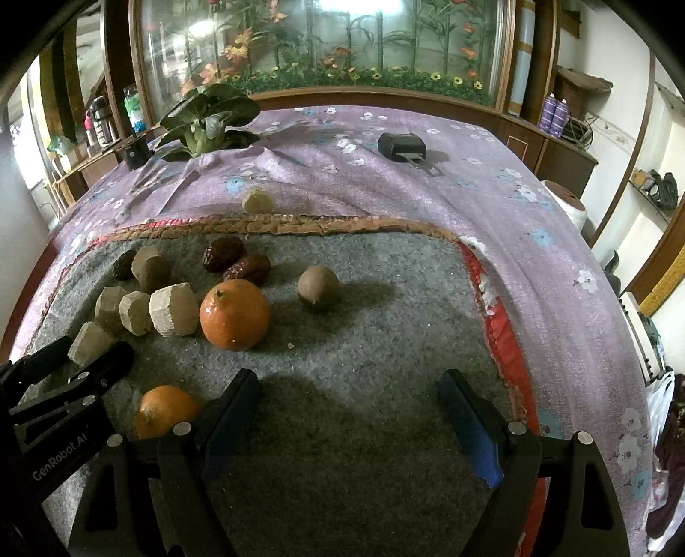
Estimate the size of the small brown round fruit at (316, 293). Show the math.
Actual span ≈ 2.1 cm
Edges: (315, 308), (320, 267)
Apparent span = √((320 − 315)² + (308 − 267)²) = 41 px
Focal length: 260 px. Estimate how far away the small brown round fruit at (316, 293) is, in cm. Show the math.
Distance = focal length × actual span / apparent span = 260 × 2.1 / 41 = 13.3 cm
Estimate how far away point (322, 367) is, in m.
0.12
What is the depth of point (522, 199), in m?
0.23
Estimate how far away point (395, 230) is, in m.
0.17
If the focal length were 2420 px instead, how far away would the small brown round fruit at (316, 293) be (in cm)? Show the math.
Distance = focal length × actual span / apparent span = 2420 × 2.1 / 41 = 124.0 cm
